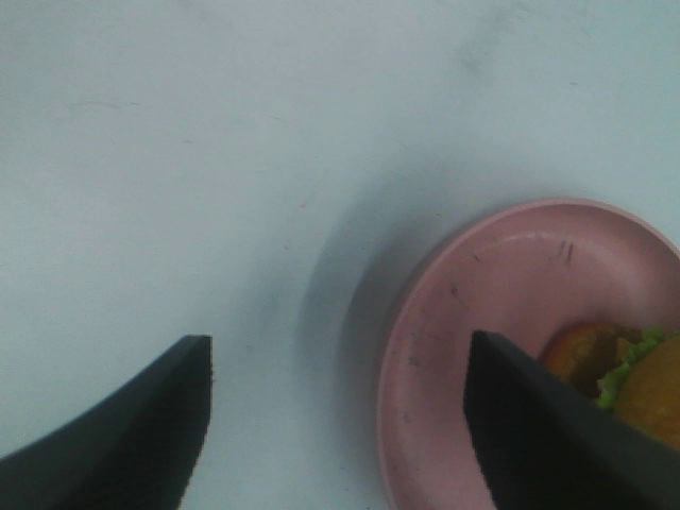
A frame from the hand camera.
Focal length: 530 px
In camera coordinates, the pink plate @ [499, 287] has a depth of 271 millimeters.
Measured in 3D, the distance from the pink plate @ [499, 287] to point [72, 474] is 235 millimeters.
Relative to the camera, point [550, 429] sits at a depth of 81 millimeters.
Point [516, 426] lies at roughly 94 millimeters from the camera.
